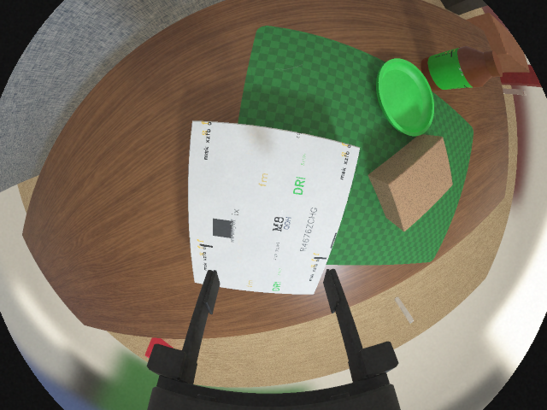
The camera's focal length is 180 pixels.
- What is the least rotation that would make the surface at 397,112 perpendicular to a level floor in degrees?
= 90
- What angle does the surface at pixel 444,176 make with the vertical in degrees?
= 90
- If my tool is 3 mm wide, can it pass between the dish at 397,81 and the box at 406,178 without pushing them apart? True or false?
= true
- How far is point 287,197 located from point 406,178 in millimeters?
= 126
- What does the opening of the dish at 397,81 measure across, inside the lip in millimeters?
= 89
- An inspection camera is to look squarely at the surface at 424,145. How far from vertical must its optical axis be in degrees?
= 90
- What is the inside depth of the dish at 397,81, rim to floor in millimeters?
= 12
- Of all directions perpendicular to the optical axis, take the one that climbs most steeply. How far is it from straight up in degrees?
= 69
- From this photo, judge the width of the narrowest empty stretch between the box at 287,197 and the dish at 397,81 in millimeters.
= 65
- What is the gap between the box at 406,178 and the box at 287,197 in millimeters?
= 44
